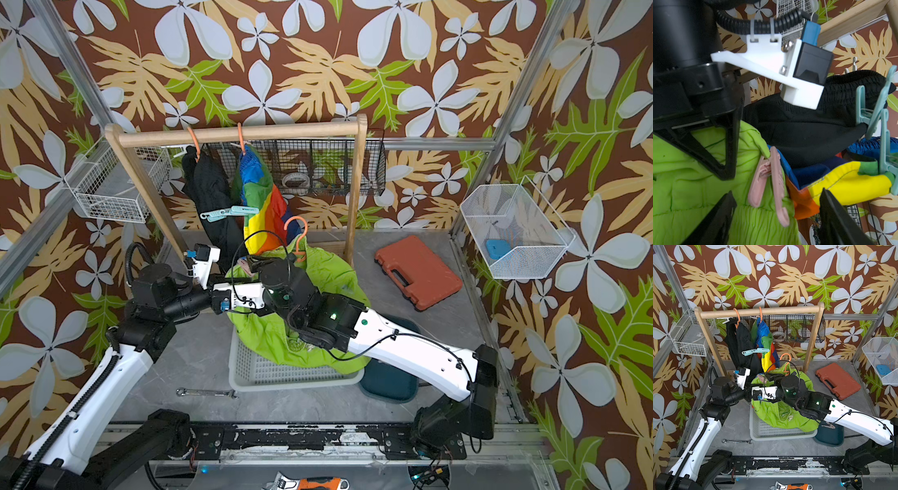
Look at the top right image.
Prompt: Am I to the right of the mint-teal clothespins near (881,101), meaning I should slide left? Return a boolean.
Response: False

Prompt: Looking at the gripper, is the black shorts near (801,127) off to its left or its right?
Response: Right.

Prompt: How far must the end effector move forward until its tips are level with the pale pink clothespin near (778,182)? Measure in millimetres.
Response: 12 mm along the approach axis.

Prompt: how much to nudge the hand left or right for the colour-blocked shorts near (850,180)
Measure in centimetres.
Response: For the colour-blocked shorts near (850,180): 6.7 cm right.

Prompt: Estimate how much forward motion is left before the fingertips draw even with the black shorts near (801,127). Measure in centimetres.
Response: 12.2 cm ahead.

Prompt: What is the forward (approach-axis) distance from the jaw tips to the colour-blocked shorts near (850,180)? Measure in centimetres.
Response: Estimated 3.1 cm.

